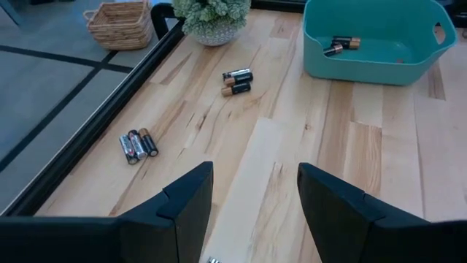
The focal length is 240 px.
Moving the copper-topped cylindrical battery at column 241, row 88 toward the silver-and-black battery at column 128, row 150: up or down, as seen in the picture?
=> down
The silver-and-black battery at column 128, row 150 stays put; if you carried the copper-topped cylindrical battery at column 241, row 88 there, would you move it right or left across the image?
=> left
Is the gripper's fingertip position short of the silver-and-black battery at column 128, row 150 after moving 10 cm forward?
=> yes
